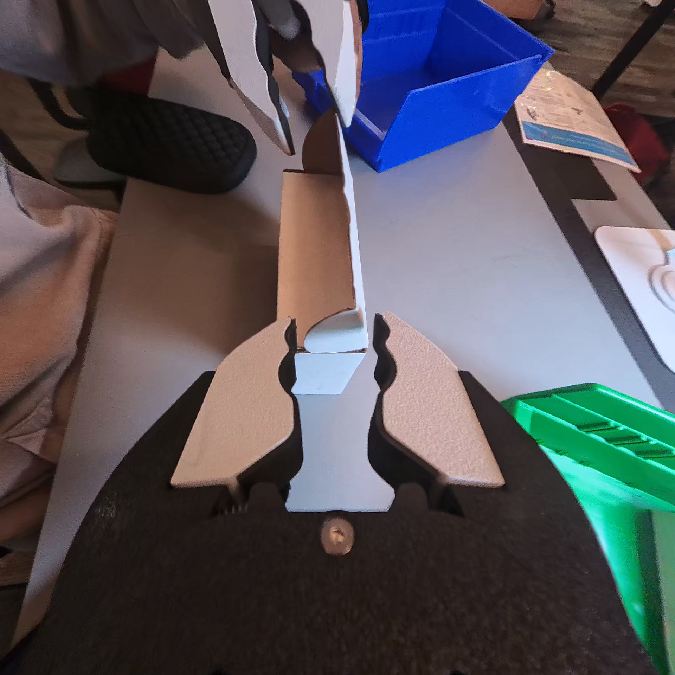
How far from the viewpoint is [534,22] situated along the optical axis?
101.13 inches

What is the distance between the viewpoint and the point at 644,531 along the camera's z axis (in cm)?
24.5

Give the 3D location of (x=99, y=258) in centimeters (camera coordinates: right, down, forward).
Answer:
(-23.9, -8.0, 28.5)

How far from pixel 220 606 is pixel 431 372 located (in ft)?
0.248

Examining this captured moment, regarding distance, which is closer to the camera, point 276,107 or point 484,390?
point 484,390

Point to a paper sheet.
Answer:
(570, 120)

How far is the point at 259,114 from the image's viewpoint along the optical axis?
18.6 centimetres

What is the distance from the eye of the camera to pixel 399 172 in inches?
15.75

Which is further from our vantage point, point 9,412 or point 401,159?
point 401,159

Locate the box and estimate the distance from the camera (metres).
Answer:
[314, 248], 0.181 metres

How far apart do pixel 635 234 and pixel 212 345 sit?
1.925 ft

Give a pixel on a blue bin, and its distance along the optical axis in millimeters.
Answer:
[438, 91], 318 millimeters

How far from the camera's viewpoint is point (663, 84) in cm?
233.3

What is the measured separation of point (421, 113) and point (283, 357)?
0.379 m

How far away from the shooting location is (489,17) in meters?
0.423

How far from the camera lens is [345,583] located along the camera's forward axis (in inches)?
1.73

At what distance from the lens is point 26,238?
232mm

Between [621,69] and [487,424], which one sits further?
[621,69]

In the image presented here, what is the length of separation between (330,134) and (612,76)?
8.672 feet

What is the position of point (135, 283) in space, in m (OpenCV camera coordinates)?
(-0.199, -0.053, 0.280)
